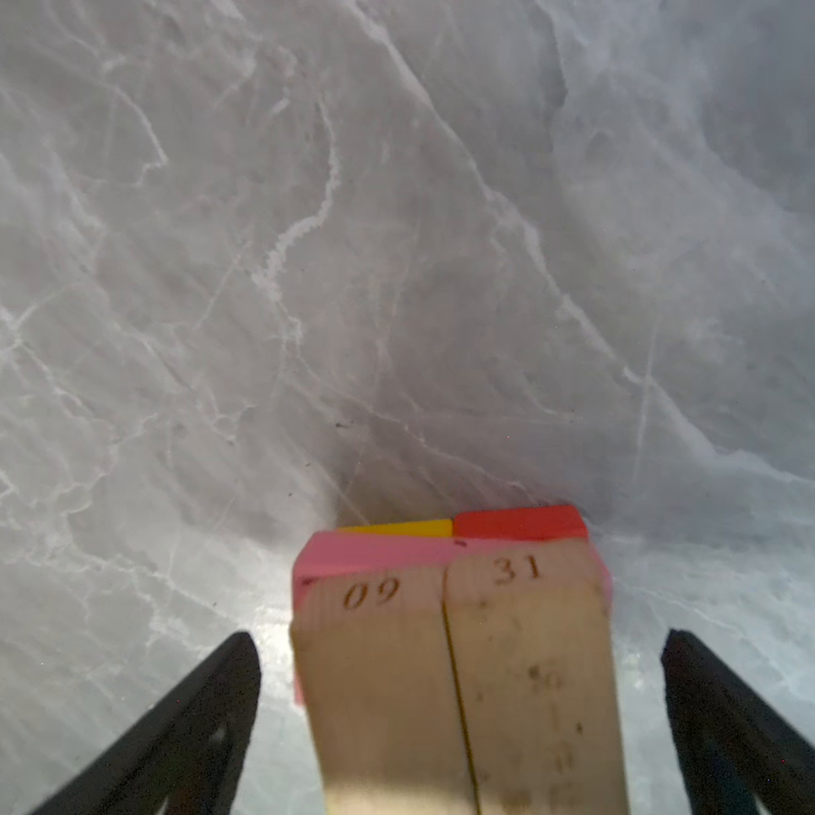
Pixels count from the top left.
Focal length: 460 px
Along the tool's pointing axis, how far past the tip is the yellow block near 418,528, in centimetres?

2.1 centimeters.

Give the up/down error between the gripper's forward axis and the yellow block near 418,528, measured in the wrist camera view. In centimetres, please.

Up 1.4 centimeters.

